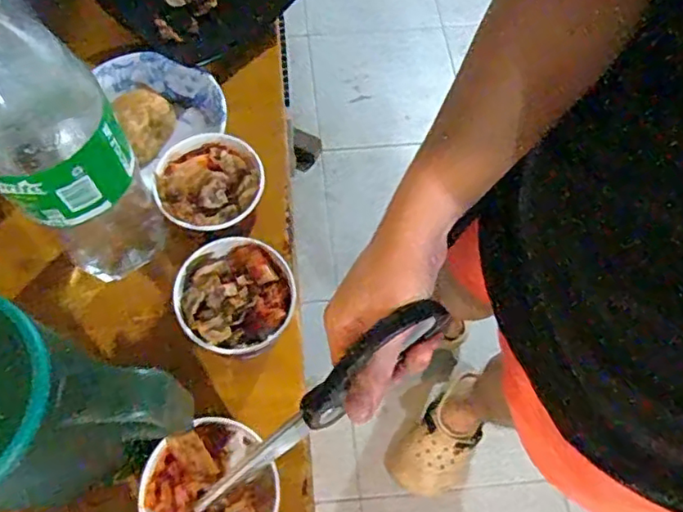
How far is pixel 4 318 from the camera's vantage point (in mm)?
287

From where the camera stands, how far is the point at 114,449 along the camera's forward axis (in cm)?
50.2

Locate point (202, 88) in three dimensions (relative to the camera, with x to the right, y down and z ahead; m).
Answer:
(-0.155, -0.186, 0.631)

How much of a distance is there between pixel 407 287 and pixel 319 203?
1.069 meters

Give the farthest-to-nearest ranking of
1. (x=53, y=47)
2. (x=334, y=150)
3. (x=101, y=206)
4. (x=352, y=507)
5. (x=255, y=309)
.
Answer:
(x=334, y=150), (x=352, y=507), (x=255, y=309), (x=101, y=206), (x=53, y=47)

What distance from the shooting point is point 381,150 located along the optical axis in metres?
1.513

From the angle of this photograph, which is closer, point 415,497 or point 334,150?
point 415,497

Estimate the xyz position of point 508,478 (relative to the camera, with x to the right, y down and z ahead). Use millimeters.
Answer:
(325, 428, 1248)

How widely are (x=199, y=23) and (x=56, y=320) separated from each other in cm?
36.6

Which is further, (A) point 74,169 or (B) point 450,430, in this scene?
(B) point 450,430

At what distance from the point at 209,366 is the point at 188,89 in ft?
0.994

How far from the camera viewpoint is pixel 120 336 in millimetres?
548

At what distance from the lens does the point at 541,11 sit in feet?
1.191

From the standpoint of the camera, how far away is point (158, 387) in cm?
53.3

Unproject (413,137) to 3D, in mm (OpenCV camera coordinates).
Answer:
(188, -314, 1537)

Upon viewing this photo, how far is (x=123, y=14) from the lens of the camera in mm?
647

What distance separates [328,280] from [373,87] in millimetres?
555

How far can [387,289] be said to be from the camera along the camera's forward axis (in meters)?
0.404

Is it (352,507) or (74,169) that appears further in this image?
(352,507)

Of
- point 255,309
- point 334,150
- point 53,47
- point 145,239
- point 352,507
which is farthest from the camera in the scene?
point 334,150

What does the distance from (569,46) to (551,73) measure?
0.019 metres

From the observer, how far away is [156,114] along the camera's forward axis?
592 mm

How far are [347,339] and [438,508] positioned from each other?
92.5 cm
